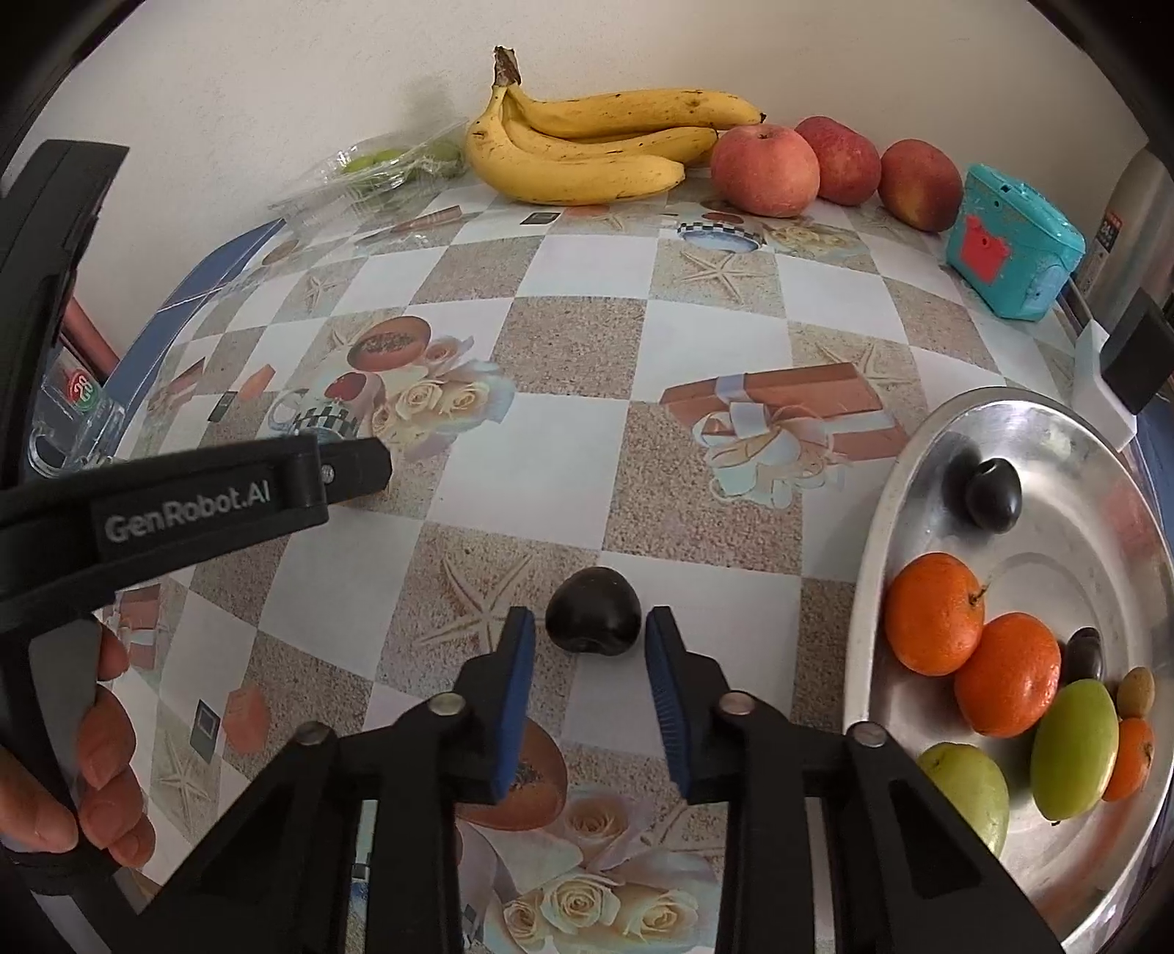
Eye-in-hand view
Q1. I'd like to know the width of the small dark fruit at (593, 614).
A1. 25 millimeters

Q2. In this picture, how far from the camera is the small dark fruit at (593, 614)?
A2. 117 millimeters

